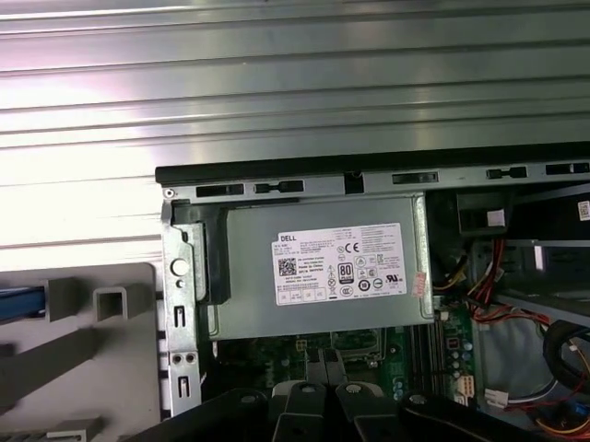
the spot at pixel (114, 94) camera range: 37.6 centimetres
estimated depth of the blue strip at (18, 302): 29.6 centimetres
the spot at pixel (544, 389) distance from lens: 35.1 centimetres
